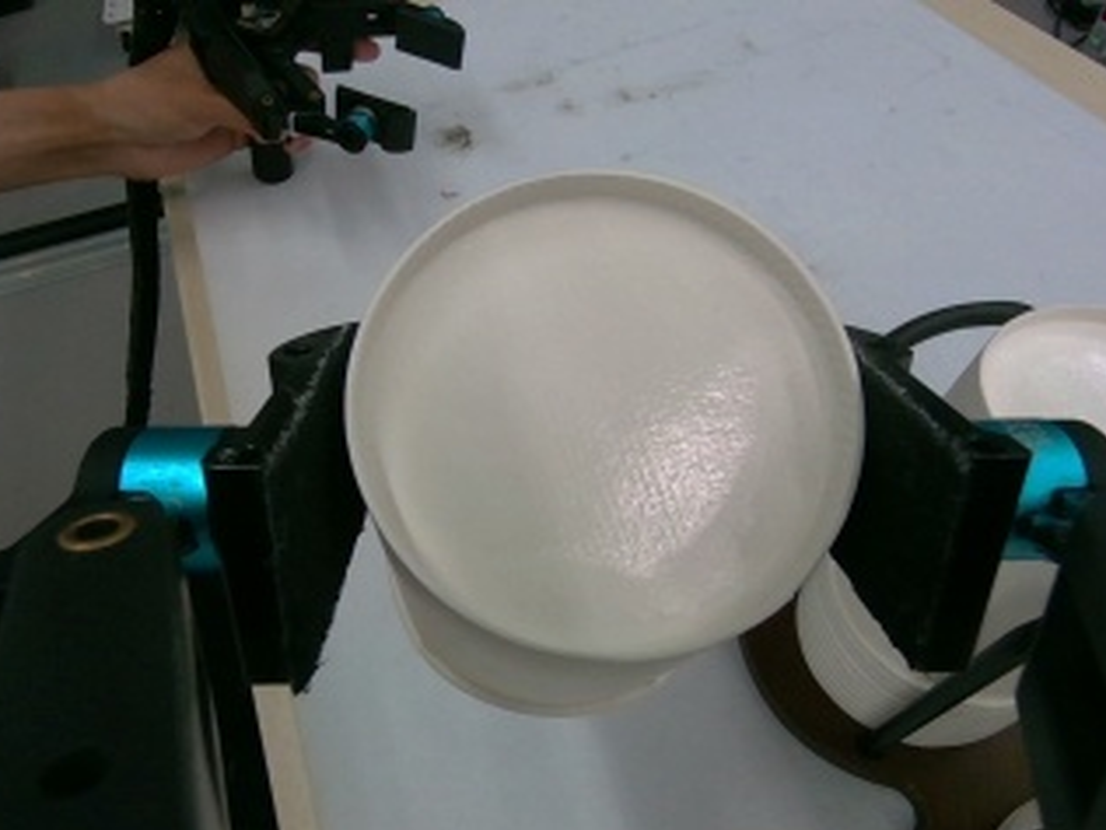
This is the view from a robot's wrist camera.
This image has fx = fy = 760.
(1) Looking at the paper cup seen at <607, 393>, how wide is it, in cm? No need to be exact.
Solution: Probably around 6cm.
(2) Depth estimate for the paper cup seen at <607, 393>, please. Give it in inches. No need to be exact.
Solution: 4in from the camera.
